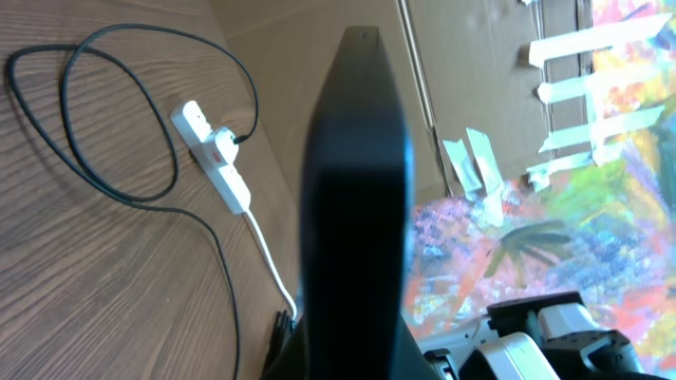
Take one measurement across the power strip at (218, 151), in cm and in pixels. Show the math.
Actual size ≈ 20.1 cm
Edge pixels: (186, 103), (250, 199)
Size in the image = sqrt((250 - 186)^2 + (199 - 103)^2) = 115 px
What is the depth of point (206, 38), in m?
0.73
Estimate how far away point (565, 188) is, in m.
1.02
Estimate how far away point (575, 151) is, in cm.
97.6
